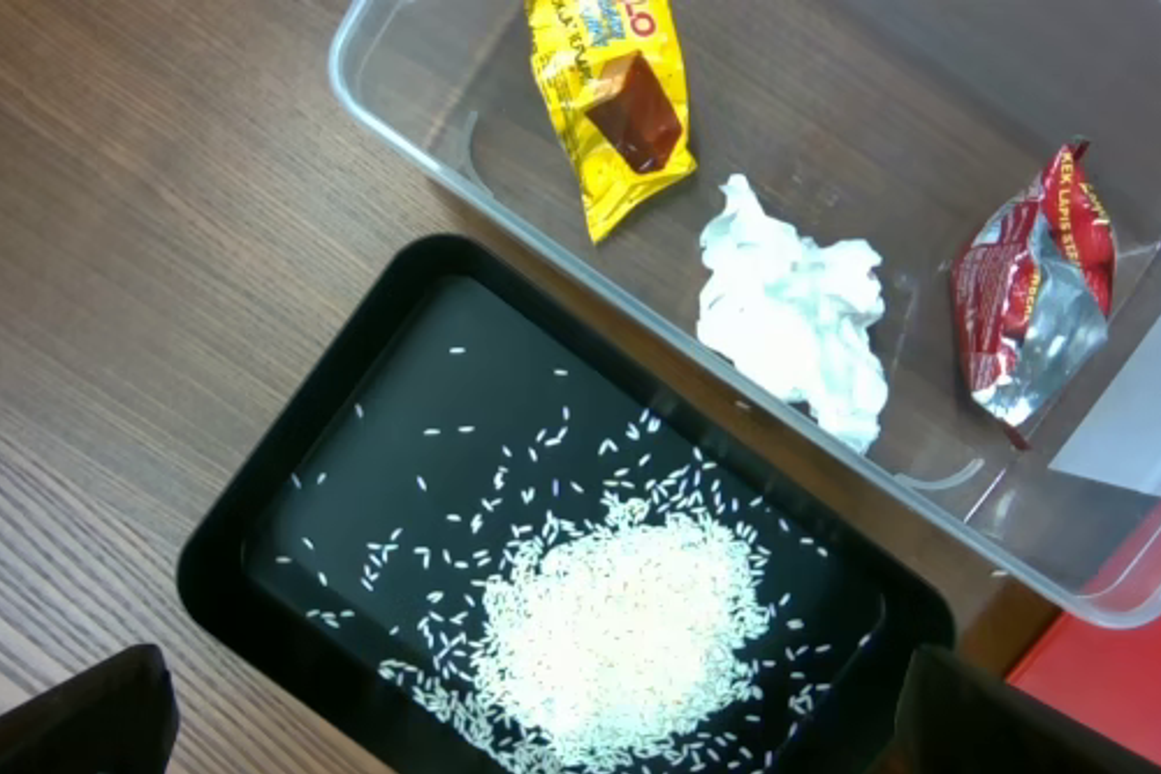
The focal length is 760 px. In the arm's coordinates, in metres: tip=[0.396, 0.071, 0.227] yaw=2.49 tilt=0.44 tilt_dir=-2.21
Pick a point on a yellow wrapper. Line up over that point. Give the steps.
Yellow wrapper: at (605, 47)
Going straight down, the gripper lands at: (546, 486)
Offset right in the picture ~ 0.021 m
Offset up in the picture ~ 0.166 m
Picture right, in the arm's axes = (cos(yaw), sin(yaw)) = (cos(2.49), sin(2.49)) = (-0.795, 0.606)
Picture up, in the arm's axes = (-sin(yaw), cos(yaw)) = (-0.606, -0.795)
Move = offset right * picture right + offset up * picture up = 0.021 * (-0.795, 0.606) + 0.166 * (-0.606, -0.795) = (-0.117, -0.119) m
New position = tip + move = (0.396, 0.071) + (-0.117, -0.119) = (0.279, -0.048) m
Length of the move = sqrt((-0.117)**2 + (-0.119)**2) = 0.167 m
Lined up already (within 0.02 m)? 0.167 >= 0.02, so no
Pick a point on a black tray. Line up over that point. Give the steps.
Black tray: at (323, 494)
Going straight down, the gripper lands at: (546, 486)
Offset right in the picture ~ -0.098 m
Offset up in the picture ~ -0.005 m
Picture right, in the arm's axes = (cos(yaw), sin(yaw)) = (cos(2.49), sin(2.49)) = (-0.795, 0.606)
Picture up, in the arm's axes = (-sin(yaw), cos(yaw)) = (-0.606, -0.795)
Move = offset right * picture right + offset up * picture up = -0.098 * (-0.795, 0.606) + (-0.005) * (-0.606, -0.795) = (0.081, -0.055) m
New position = tip + move = (0.396, 0.071) + (0.081, -0.055) = (0.477, 0.016) m
Length of the move = sqrt(0.081**2 + (-0.055)**2) = 0.098 m
Lined up already (within 0.02 m)? 0.098 >= 0.02, so no
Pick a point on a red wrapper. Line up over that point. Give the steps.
Red wrapper: at (1034, 267)
Going straight down, the gripper lands at: (546, 486)
Offset right in the picture ~ 0.182 m
Offset up in the picture ~ 0.088 m
Picture right, in the arm's axes = (cos(yaw), sin(yaw)) = (cos(2.49), sin(2.49)) = (-0.795, 0.606)
Picture up, in the arm's axes = (-sin(yaw), cos(yaw)) = (-0.606, -0.795)
Move = offset right * picture right + offset up * picture up = 0.182 * (-0.795, 0.606) + 0.088 * (-0.606, -0.795) = (-0.198, 0.040) m
New position = tip + move = (0.396, 0.071) + (-0.198, 0.040) = (0.198, 0.111) m
Length of the move = sqrt((-0.198)**2 + 0.040**2) = 0.202 m
Lined up already (within 0.02 m)? 0.202 >= 0.02, so no
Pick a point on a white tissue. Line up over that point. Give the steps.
White tissue: at (791, 293)
Going straight down, the gripper lands at: (546, 486)
Offset right in the picture ~ 0.096 m
Offset up in the picture ~ 0.081 m
Picture right, in the arm's axes = (cos(yaw), sin(yaw)) = (cos(2.49), sin(2.49)) = (-0.795, 0.606)
Picture up, in the arm's axes = (-sin(yaw), cos(yaw)) = (-0.606, -0.795)
Move = offset right * picture right + offset up * picture up = 0.096 * (-0.795, 0.606) + 0.081 * (-0.606, -0.795) = (-0.125, -0.006) m
New position = tip + move = (0.396, 0.071) + (-0.125, -0.006) = (0.271, 0.065) m
Length of the move = sqrt((-0.125)**2 + (-0.006)**2) = 0.125 m
Lined up already (within 0.02 m)? 0.125 >= 0.02, so no
